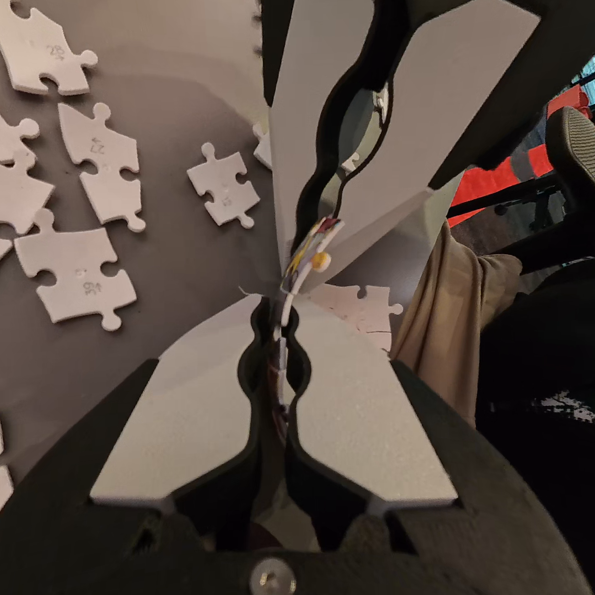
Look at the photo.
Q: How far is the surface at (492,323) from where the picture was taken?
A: 34.3 centimetres
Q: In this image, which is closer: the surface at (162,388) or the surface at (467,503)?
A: the surface at (467,503)
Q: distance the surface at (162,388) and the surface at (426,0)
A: 12.2 centimetres
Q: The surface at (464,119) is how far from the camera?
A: 10.3 centimetres
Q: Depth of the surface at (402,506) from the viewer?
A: 6.0 centimetres
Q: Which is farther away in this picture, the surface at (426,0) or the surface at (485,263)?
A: the surface at (485,263)
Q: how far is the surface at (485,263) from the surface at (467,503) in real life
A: 38.3 centimetres
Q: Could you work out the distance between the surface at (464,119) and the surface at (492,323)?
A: 28.3 centimetres
